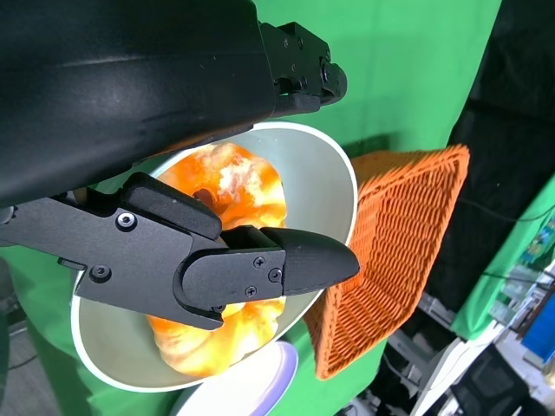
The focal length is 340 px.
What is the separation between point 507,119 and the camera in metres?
0.73

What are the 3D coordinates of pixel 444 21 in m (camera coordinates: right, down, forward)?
(0.175, -0.205, 0.365)

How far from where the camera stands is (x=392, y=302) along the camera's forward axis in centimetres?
50.3

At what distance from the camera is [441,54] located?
0.39 meters

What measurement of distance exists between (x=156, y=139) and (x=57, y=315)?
0.25 meters

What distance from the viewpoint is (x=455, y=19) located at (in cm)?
37.5

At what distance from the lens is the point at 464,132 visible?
796 mm

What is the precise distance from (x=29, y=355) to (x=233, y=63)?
50.61 inches

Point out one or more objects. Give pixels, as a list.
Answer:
- bowl [321,173]

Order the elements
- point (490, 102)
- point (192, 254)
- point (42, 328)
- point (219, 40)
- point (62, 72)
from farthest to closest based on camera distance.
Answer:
point (490, 102), point (42, 328), point (192, 254), point (219, 40), point (62, 72)

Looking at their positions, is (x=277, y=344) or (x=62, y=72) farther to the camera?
(x=277, y=344)

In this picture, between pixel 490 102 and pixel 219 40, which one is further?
pixel 490 102

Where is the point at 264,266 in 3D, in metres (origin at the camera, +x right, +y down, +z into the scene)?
(-0.007, 0.021, 0.122)

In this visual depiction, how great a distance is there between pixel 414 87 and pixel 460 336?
89.3 cm

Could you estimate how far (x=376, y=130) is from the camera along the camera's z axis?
0.39 meters

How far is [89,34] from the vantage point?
6.4cm

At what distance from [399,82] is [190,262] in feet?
1.12

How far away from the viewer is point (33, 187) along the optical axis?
0.213 ft
